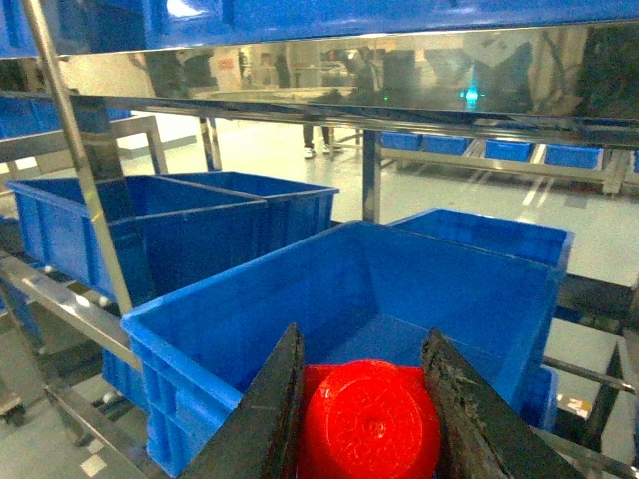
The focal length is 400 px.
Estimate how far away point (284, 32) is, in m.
0.303
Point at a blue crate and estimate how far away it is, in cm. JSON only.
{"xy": [329, 300], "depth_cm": 67.8}
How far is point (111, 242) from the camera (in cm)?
50.1
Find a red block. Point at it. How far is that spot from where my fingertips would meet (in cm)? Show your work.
Where the fingertips would meet: at (360, 340), depth ≈ 10.1 cm
Red block: at (369, 424), depth ≈ 7.4 cm
Ahead = object depth - fingertip depth = 7.4 - 10.1 = -2.7 cm
Right of the fingertips ≈ -0.1 cm
Down from the fingertips ≈ 1.0 cm
Total distance = sqrt(ahead^2 + right^2 + down^2) = sqrt((-2.7)^2 + (-0.1)^2 + 1.0^2) = 2.9 cm
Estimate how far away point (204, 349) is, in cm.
46.1
